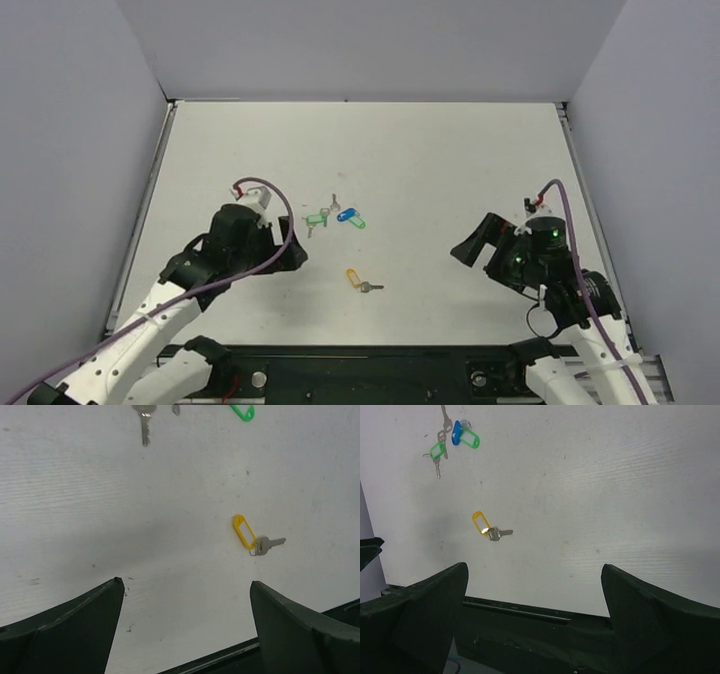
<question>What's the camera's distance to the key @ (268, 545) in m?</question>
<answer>It's 0.325 meters away.</answer>
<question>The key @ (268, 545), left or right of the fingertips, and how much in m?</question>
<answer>0.102 meters to the right, approximately.</answer>
